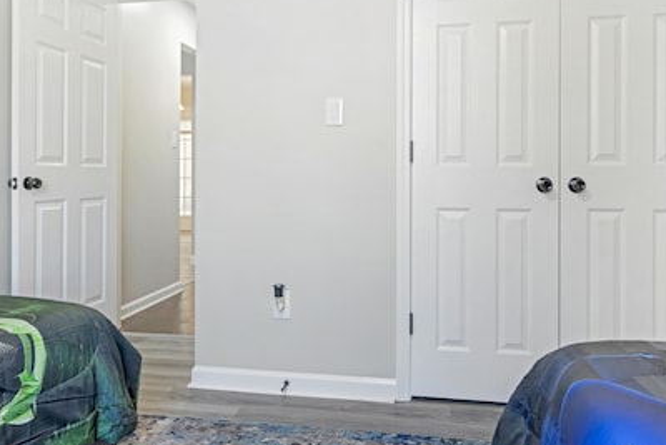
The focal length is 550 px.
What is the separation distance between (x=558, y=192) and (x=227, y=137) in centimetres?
147

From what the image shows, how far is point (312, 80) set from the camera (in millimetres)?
2432

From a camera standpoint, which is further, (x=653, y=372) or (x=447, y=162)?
(x=447, y=162)

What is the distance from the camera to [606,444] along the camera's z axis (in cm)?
77

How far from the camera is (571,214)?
2.29m

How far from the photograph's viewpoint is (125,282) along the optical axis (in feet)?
13.0

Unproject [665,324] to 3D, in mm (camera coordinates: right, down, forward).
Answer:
(1334, 401, 2267)

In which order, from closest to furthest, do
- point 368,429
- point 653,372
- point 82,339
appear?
point 653,372, point 82,339, point 368,429

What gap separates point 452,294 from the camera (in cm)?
241

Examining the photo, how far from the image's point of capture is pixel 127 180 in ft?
13.0

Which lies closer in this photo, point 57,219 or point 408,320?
point 408,320

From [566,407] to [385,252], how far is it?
4.90ft

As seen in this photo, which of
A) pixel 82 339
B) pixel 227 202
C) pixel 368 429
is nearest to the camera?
pixel 82 339

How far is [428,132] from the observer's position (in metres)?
2.37

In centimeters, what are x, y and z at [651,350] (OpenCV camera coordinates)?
(62, 25, 111)

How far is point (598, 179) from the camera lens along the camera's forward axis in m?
2.25

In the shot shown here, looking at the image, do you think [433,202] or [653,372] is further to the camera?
[433,202]

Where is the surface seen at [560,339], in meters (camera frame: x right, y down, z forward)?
(0.94, 0.47, 2.34)

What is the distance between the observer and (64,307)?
1527 millimetres

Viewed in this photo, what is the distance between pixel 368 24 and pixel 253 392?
171 centimetres

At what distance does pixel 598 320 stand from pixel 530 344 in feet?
0.95

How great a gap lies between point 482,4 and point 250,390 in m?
1.97

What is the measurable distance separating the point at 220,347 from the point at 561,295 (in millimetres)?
1515
